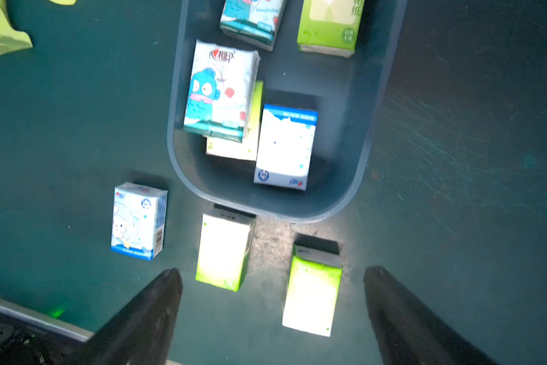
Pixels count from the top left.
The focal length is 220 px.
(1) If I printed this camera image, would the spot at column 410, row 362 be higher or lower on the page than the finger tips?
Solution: lower
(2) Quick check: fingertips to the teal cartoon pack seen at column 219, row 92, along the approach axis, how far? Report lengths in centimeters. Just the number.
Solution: 13.2
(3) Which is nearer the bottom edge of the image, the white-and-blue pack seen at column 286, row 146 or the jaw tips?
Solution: the jaw tips
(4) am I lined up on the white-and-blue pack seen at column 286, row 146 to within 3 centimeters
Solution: yes
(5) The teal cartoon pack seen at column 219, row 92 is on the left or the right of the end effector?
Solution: left
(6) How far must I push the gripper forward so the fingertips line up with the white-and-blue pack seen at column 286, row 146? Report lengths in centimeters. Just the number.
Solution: 13.8
